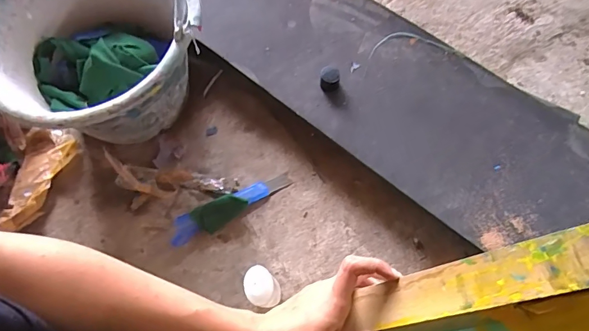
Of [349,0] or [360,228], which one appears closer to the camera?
[360,228]

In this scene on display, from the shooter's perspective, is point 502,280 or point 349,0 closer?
point 502,280

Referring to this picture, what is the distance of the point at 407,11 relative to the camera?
2.151ft

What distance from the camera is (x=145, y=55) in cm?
53.1

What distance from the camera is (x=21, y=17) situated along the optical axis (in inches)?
20.15

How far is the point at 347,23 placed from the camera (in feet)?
1.899

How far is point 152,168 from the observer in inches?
22.19

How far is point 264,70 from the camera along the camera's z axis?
21.70 inches

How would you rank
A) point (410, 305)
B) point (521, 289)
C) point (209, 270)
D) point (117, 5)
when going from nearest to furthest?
1. point (521, 289)
2. point (410, 305)
3. point (209, 270)
4. point (117, 5)

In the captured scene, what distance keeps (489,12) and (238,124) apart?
427mm

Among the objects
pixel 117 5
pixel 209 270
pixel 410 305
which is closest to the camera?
pixel 410 305

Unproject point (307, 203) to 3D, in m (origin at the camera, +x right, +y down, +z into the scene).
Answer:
(0.017, 0.050, 0.540)

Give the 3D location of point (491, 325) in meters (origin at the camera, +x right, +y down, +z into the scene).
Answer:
(0.153, 0.124, 0.325)

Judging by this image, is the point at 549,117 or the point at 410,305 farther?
the point at 549,117

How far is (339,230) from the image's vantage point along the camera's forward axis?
522 mm

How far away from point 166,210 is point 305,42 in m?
0.290

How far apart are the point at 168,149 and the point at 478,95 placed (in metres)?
0.414

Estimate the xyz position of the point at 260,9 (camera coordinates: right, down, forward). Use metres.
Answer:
(-0.048, -0.221, 0.590)

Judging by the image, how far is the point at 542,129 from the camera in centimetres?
51.5

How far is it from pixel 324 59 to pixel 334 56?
1.4 centimetres

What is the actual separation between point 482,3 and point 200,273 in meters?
0.581

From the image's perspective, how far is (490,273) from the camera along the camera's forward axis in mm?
297

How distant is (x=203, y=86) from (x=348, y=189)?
0.878ft
